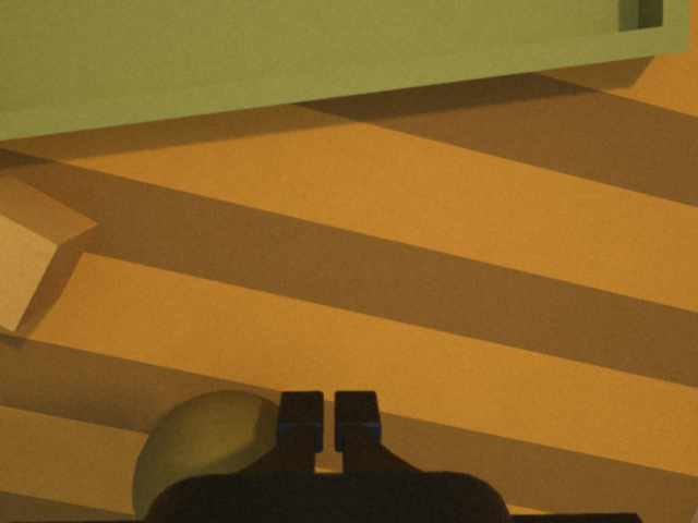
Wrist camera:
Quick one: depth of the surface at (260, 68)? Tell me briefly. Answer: Around 14.5 centimetres.
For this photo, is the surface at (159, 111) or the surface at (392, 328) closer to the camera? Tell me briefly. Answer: Going with the surface at (159, 111).
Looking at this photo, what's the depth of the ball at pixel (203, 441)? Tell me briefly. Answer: Approximately 13.5 centimetres.
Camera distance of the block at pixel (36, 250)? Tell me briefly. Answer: Close to 13.3 centimetres.
